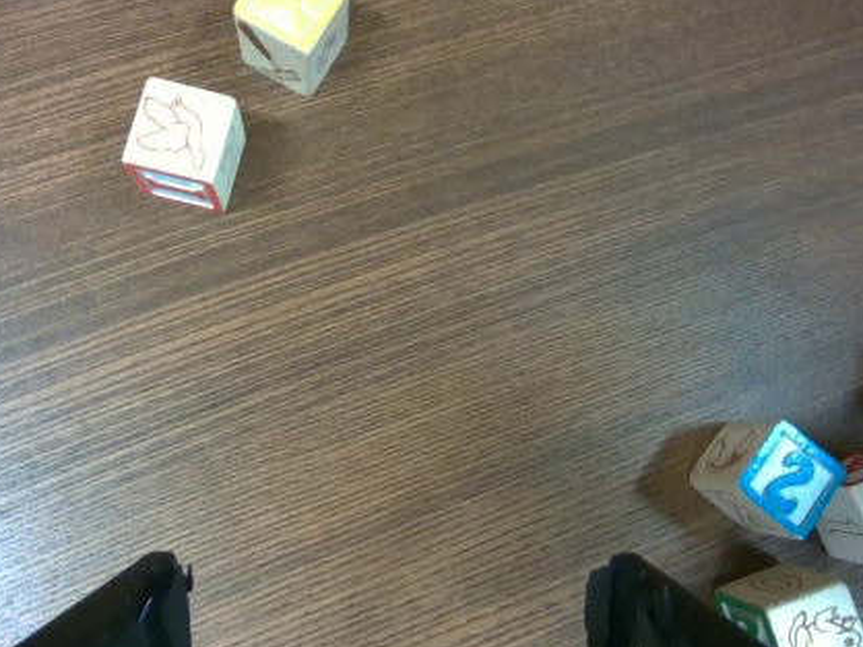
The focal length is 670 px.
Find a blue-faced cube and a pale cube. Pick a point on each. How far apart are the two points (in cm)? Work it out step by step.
Blue-faced cube: at (764, 474), depth ~ 21.8 cm
Pale cube: at (186, 133), depth ~ 21.3 cm
Offset across the image ~ 21.7 cm
Depth offset = 21.8 - 21.3 = 0.5 cm
Total distance = sqrt(offset across the image**2 + depth offset**2) = sqrt(21.7**2 + 0.5**2) = 21.7 cm
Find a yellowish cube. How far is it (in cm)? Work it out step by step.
Pixel: (292, 9)
Opposite edges: (238, 36), (345, 36)
Size in the image = 345 - 238 = 107 px
Physical size ~ 3.8 cm
Depth = focal length * physical size / size in the image = 670 * 3.8 / 107 = 23.8 cm
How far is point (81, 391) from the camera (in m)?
0.23
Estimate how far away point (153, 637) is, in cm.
8.4
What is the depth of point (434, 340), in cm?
24.3
